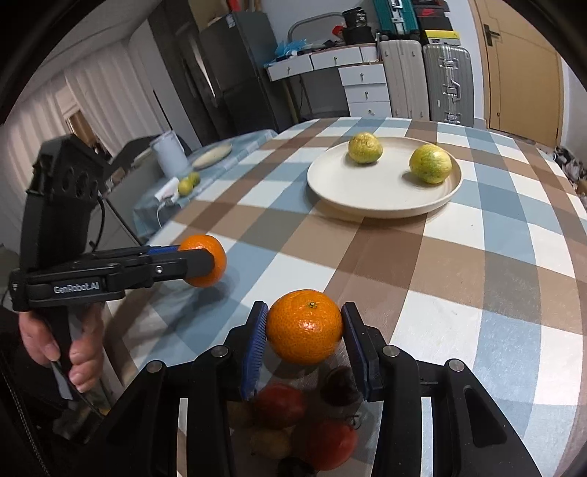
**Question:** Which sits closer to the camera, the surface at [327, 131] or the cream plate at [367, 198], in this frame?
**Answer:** The nearer one is the cream plate at [367, 198].

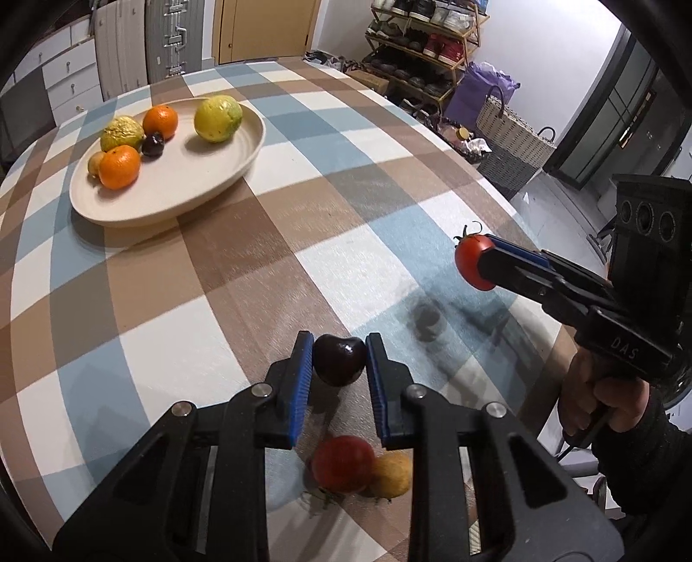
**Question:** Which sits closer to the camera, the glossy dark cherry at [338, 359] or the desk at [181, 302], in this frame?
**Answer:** The nearer one is the glossy dark cherry.

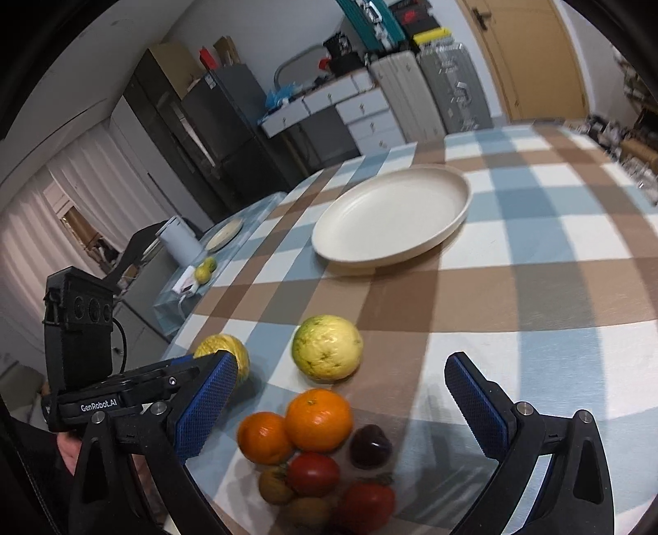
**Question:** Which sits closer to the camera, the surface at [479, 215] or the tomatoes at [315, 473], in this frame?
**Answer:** The nearer one is the tomatoes at [315, 473].

